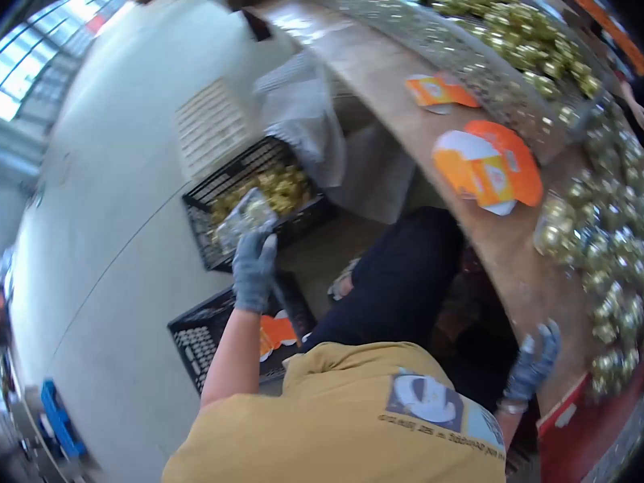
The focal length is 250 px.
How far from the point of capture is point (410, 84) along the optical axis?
0.413 metres

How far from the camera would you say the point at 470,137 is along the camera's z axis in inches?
14.31

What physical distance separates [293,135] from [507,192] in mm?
603

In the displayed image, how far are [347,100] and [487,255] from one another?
770mm

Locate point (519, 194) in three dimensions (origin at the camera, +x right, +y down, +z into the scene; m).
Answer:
(0.351, -0.084, 0.334)

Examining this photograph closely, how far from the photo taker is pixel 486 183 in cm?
34.0

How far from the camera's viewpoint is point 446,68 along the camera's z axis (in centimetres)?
39.6

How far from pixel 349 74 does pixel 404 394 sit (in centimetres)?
58.4

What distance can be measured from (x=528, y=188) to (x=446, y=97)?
23.8 centimetres

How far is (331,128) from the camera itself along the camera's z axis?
819mm

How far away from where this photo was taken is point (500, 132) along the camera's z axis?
1.128 ft

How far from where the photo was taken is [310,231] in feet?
3.032

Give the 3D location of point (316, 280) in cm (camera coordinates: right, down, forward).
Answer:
(-2.2, 15.4, 97.0)

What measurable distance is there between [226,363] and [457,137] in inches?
21.66

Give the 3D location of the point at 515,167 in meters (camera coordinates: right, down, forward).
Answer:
(0.346, -0.135, 0.331)

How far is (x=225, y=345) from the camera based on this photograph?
0.354 m

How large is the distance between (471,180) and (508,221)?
0.103 m

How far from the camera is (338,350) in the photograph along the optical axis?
1.293 feet
